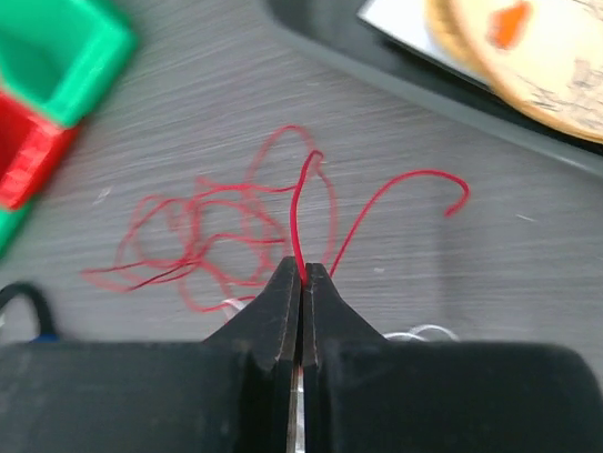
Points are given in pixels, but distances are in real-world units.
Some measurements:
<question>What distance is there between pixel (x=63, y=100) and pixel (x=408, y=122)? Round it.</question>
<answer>Around 34 cm</answer>
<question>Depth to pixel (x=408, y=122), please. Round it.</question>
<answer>Around 29 cm</answer>
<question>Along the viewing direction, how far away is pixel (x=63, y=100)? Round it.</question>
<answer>Around 43 cm</answer>
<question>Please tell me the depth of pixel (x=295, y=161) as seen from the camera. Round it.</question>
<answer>Around 34 cm</answer>
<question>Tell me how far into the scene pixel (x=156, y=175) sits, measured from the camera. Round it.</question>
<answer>Around 41 cm</answer>
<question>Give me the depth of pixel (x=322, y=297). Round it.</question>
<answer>Around 10 cm</answer>
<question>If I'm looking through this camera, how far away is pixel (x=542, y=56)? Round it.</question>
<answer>Around 17 cm</answer>
